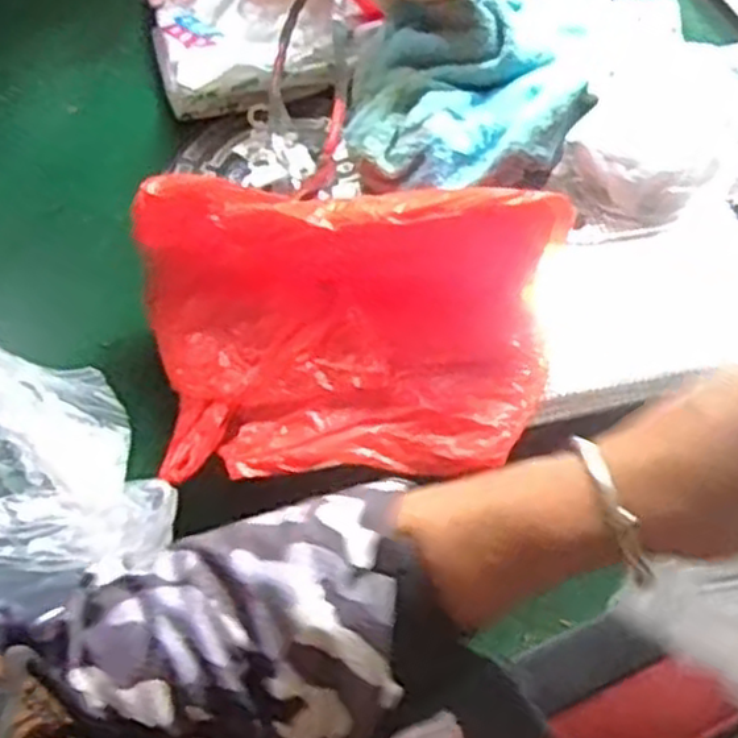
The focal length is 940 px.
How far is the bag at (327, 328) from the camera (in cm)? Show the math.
Opposite edges: (131, 218), (574, 218)
Actual size ≈ 26.9 cm
Size in pixels = 574 - 131 = 443 px
Distance = focal length * actual size / size in pixels = 940 * 26.9 / 443 = 57.1 cm
